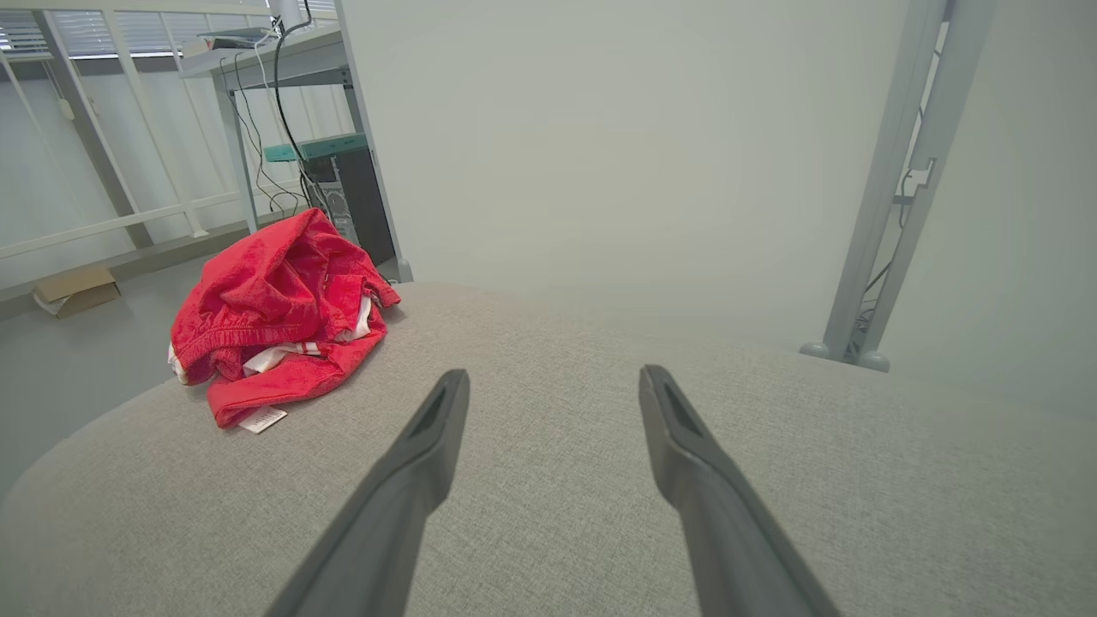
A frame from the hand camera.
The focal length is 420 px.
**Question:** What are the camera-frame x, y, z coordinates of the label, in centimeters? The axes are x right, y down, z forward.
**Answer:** -23.0, 6.1, 33.5

